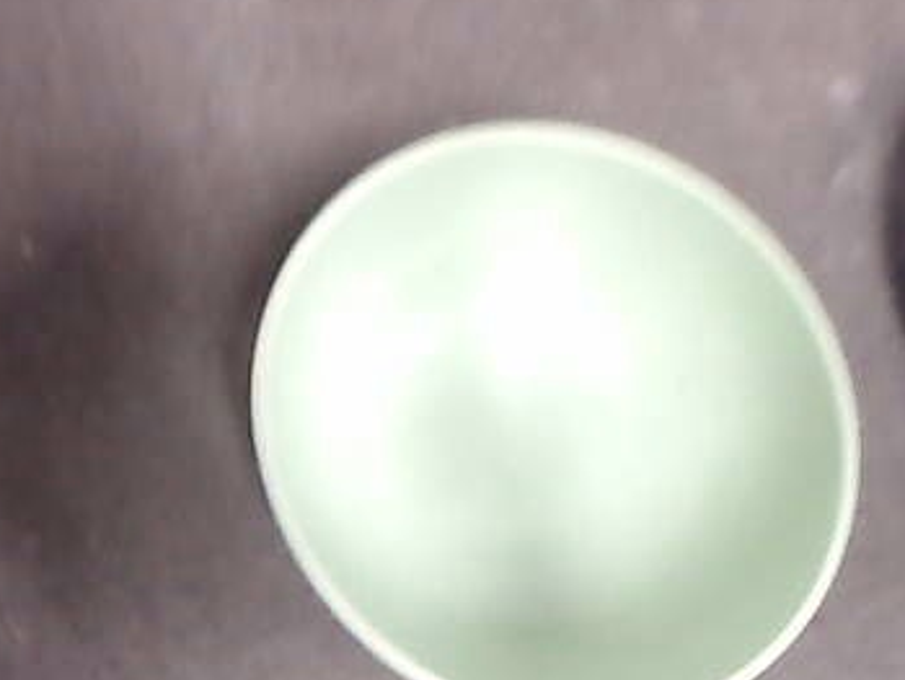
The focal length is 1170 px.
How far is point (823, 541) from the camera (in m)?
0.264
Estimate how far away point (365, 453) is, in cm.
29.3
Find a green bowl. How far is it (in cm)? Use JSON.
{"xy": [557, 430], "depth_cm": 30.9}
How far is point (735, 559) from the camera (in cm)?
27.7
